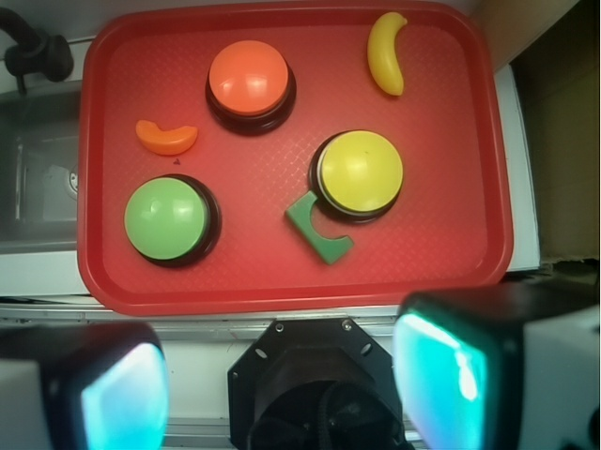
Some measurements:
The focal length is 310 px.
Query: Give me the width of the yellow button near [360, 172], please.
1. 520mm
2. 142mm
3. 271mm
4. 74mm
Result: 4.
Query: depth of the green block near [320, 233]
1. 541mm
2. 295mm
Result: 2.
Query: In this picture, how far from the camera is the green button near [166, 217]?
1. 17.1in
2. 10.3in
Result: 2.
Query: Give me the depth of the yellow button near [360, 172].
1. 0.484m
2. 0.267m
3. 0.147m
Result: 2.
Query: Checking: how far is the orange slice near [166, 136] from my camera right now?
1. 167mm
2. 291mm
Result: 2.
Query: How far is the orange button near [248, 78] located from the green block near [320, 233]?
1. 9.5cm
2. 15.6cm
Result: 2.
